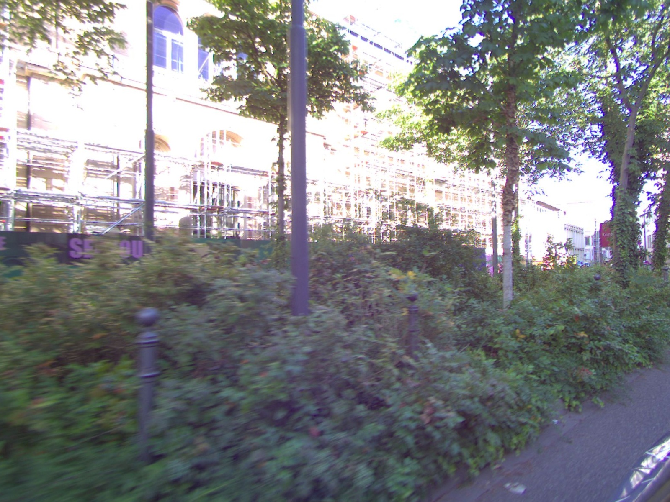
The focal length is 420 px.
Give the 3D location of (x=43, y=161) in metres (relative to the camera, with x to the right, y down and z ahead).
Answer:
(-12.29, -3.62, 17.17)

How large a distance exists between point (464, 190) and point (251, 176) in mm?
24953

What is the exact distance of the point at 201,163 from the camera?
64.5ft

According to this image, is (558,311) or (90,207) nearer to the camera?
(558,311)

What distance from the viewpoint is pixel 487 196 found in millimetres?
40603

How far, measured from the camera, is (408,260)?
6811mm

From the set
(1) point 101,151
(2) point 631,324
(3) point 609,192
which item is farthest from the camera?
(1) point 101,151

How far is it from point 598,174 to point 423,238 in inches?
294

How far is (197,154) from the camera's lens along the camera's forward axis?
70.7ft

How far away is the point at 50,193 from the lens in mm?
15220

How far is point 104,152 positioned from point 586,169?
68.2 ft

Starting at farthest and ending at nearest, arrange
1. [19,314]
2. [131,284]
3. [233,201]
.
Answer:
1. [233,201]
2. [131,284]
3. [19,314]

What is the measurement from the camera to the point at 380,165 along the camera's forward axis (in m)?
30.0

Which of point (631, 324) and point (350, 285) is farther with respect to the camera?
point (631, 324)

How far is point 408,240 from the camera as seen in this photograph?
6.84 metres

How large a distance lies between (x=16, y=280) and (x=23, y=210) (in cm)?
1715

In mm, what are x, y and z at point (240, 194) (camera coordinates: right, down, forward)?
(-5401, -3112, 23692)

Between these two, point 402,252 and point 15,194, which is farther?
point 15,194

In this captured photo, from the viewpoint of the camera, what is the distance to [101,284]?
11.1ft

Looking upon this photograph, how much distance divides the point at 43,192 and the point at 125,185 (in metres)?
3.63

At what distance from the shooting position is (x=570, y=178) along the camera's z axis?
1914 centimetres

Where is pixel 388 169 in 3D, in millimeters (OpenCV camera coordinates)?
(3577, -5200, 27603)

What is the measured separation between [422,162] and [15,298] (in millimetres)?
35916
